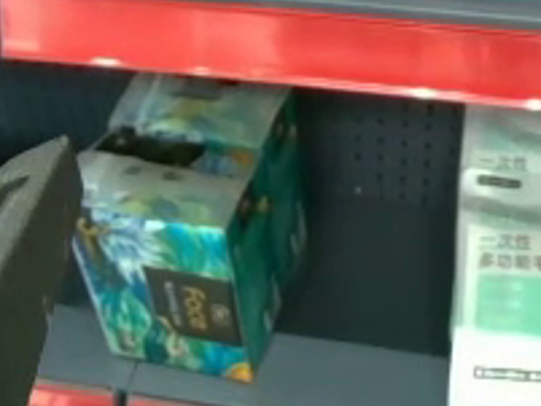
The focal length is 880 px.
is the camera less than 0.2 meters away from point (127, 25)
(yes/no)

no

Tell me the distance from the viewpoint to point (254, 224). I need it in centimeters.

69.9 centimeters, roughly.

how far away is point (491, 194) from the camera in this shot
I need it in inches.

Around 29.5 inches.

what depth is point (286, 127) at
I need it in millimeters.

Approximately 771 millimeters.

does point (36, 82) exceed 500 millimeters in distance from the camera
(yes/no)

yes

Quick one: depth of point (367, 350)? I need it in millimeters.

772 millimeters, roughly.

